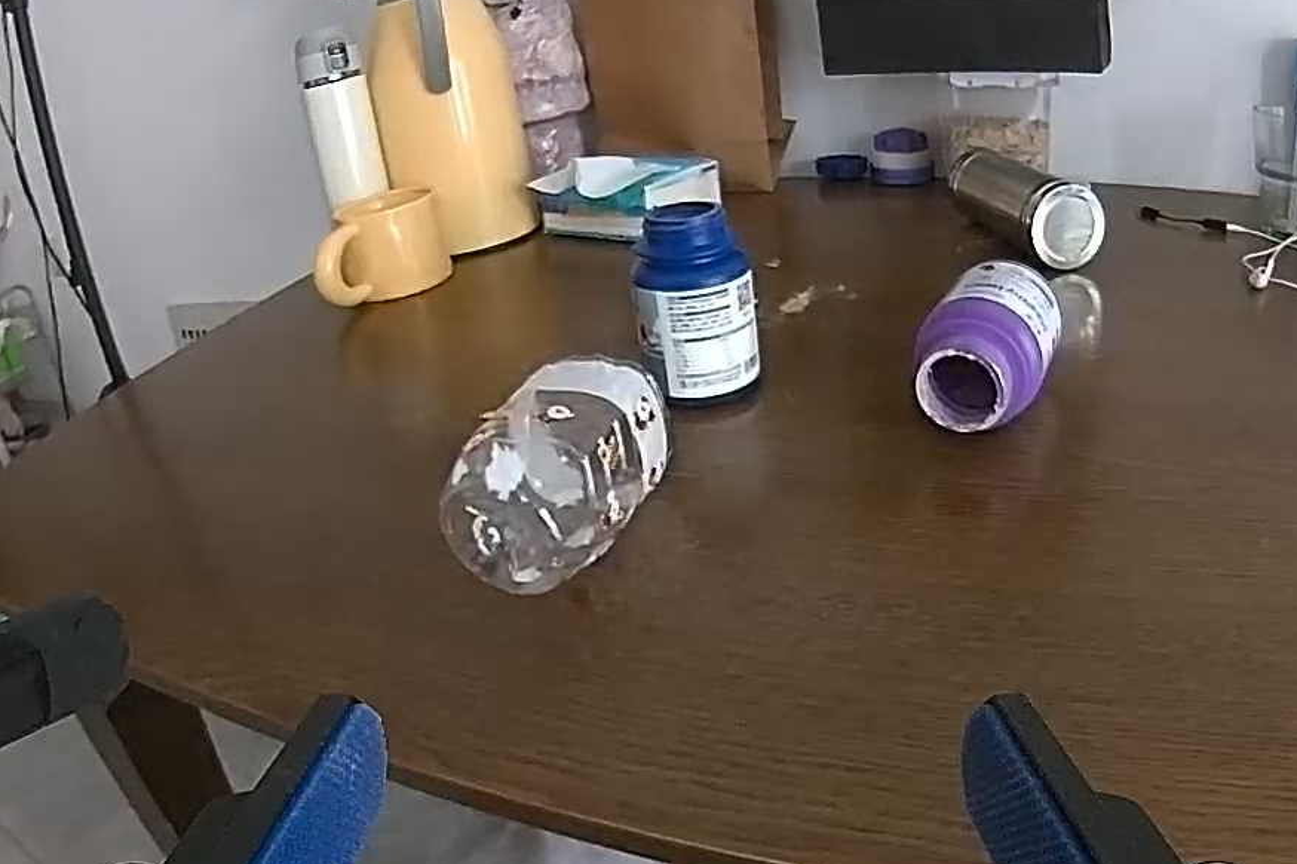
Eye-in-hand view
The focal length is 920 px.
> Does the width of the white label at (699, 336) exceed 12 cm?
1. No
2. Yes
1
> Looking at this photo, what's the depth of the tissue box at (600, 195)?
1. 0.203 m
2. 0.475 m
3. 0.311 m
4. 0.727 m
4
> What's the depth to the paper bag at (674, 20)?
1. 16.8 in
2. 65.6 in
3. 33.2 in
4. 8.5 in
3
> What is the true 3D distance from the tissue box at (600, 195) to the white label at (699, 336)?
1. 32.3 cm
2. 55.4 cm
1
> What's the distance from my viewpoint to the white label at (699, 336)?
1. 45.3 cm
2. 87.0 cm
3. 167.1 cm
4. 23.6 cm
1
